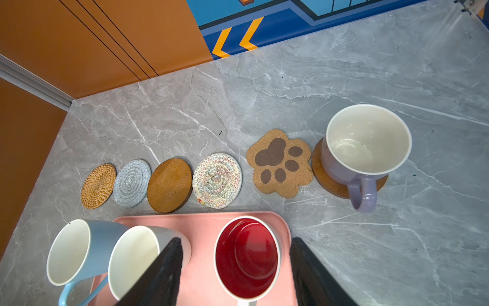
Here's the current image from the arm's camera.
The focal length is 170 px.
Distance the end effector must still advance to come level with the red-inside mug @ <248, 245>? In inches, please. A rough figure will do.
Roughly 5in ahead of the tips.
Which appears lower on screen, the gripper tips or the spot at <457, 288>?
The spot at <457, 288> is lower in the picture.
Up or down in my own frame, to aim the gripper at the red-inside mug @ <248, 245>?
Go down.
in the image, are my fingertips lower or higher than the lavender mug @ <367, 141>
In the image, the fingertips appear lower than the lavender mug @ <367, 141>.
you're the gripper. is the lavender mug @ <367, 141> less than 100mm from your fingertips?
Nope
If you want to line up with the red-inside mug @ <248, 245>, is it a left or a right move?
That's right.
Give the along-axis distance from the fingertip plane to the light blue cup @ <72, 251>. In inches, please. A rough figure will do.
Around 5in forward.
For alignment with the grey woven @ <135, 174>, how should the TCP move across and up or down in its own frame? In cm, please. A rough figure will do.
Move the gripper 24cm left and 15cm down.
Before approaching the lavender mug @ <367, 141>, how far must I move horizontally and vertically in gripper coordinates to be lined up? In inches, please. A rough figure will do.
Move 8in right and 1in down.
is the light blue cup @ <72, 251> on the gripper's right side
Nope
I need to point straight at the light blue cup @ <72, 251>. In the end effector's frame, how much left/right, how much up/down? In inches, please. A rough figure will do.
The gripper should go 11in left and 7in down.
